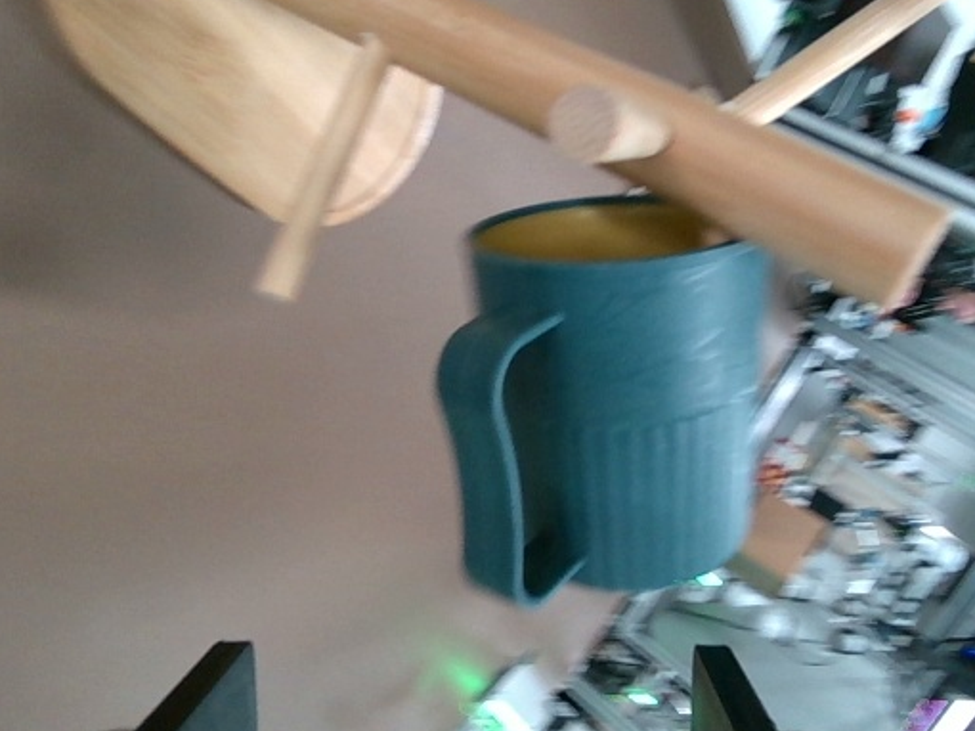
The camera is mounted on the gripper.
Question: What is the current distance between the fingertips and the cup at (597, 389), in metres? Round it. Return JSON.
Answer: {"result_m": 0.07}

